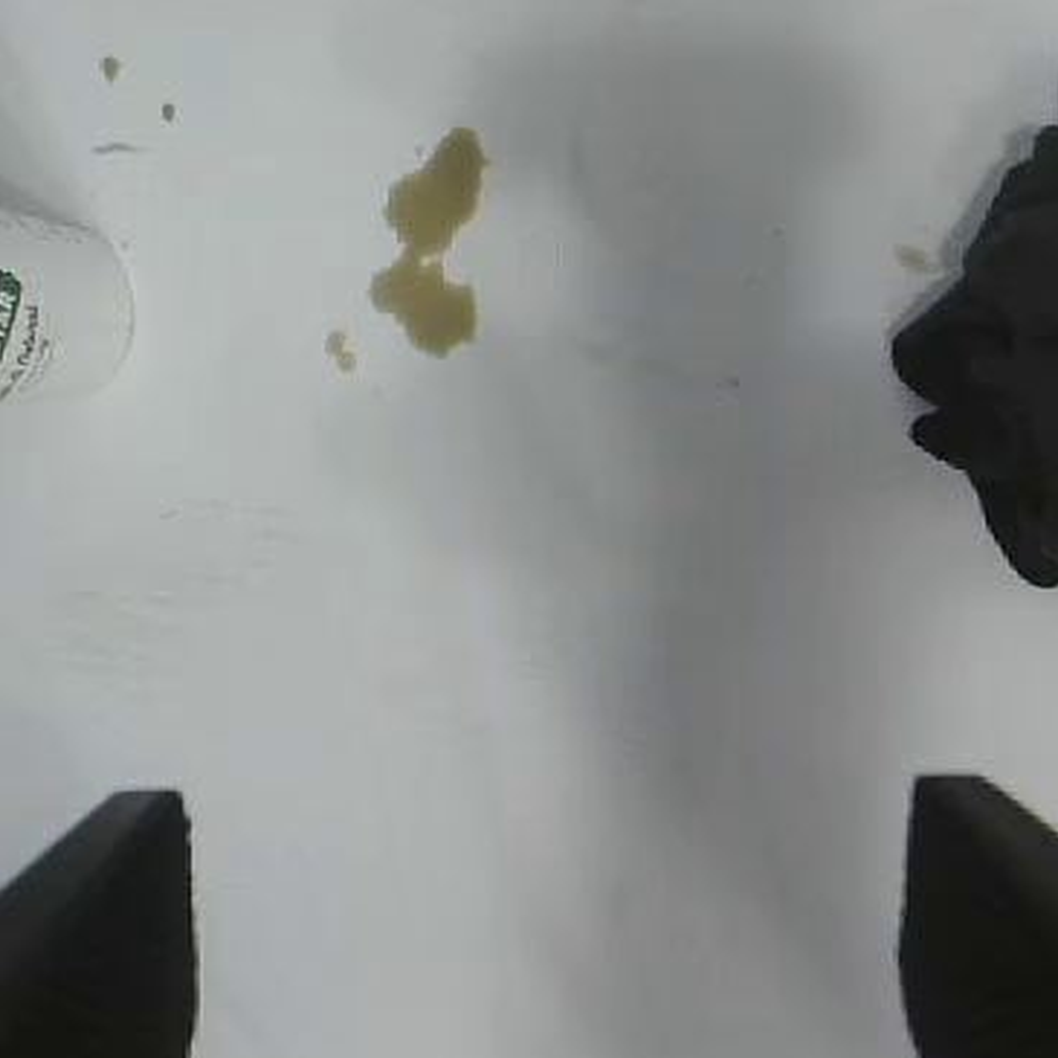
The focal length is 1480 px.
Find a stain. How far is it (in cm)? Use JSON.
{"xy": [433, 198], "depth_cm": 41.2}
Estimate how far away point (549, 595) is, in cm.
39.5
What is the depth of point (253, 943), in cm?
45.9
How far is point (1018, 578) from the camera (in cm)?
32.6
